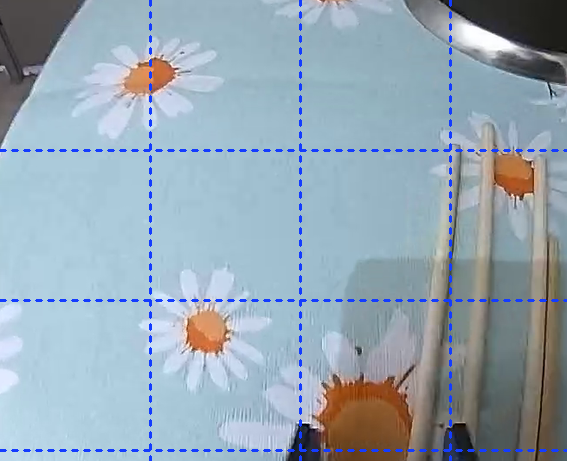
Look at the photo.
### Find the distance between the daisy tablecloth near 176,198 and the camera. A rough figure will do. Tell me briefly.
Estimated at 18 cm.

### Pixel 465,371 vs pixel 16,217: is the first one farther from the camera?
no

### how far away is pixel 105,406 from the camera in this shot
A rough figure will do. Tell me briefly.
14 cm from the camera.

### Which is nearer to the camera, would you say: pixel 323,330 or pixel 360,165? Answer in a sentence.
Pixel 323,330 is closest.

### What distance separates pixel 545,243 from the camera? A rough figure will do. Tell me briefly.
Approximately 16 cm.

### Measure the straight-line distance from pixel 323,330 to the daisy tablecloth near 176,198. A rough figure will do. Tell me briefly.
Looks like 7 cm.

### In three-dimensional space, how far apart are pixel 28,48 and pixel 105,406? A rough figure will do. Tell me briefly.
About 173 cm apart.

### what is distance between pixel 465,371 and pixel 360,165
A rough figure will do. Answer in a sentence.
It comes to 8 cm.

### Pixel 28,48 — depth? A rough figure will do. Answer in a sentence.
Its depth is about 153 cm.

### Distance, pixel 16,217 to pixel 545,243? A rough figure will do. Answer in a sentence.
I get 19 cm.

